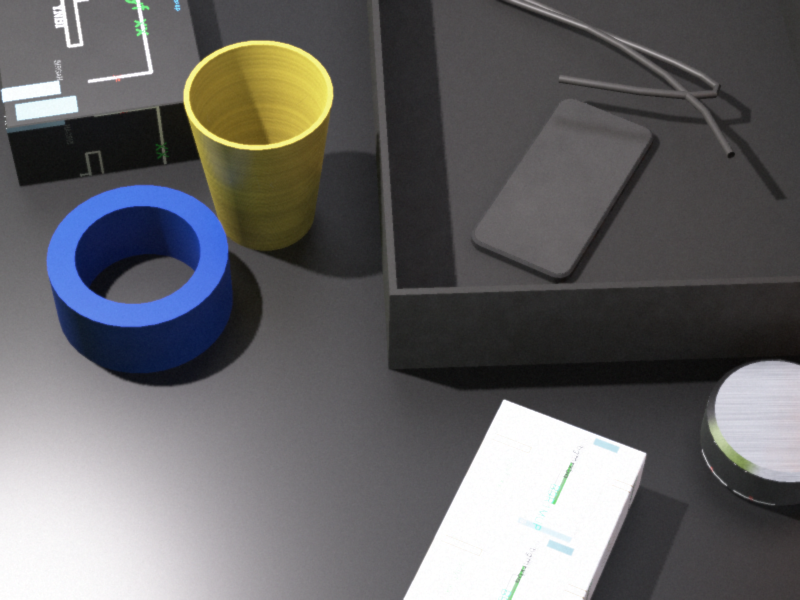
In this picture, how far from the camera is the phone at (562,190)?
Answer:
1174 mm
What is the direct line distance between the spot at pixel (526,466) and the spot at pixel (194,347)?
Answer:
221 mm
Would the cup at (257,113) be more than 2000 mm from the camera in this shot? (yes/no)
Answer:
No
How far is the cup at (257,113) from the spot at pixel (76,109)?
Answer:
115 mm
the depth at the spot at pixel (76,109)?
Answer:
1148 mm
